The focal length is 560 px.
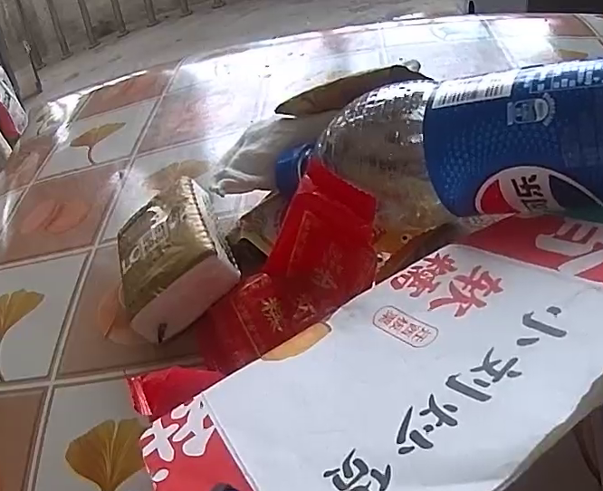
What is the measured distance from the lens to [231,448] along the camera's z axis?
0.499 feet

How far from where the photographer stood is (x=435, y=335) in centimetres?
16.1

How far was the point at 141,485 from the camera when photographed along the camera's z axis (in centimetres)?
21.2

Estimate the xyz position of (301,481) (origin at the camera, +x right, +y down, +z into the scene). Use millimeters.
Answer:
(-2, 57, 129)

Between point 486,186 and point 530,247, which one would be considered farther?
point 486,186

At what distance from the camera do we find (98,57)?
2196 millimetres

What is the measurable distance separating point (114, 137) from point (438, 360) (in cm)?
38.4

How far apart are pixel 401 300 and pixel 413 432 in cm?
6.7

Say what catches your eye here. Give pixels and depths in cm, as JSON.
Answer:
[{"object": "gold packet", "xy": [172, 247], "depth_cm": 26.3}, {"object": "red-and-white paper bag", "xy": [416, 401], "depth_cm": 13.8}, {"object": "empty Pepsi bottle", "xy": [561, 139], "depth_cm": 17.9}]

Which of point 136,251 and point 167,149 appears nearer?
point 136,251

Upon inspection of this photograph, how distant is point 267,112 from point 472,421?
33.1cm

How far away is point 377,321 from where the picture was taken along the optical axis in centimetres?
18.4

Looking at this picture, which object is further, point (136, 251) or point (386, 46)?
point (386, 46)

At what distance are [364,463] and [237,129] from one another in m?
0.32

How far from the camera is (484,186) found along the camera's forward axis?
203 millimetres

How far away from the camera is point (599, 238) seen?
0.16m

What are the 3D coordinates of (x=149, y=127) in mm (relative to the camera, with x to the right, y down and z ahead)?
(-130, -99, 448)

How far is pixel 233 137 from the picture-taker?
39.8 centimetres
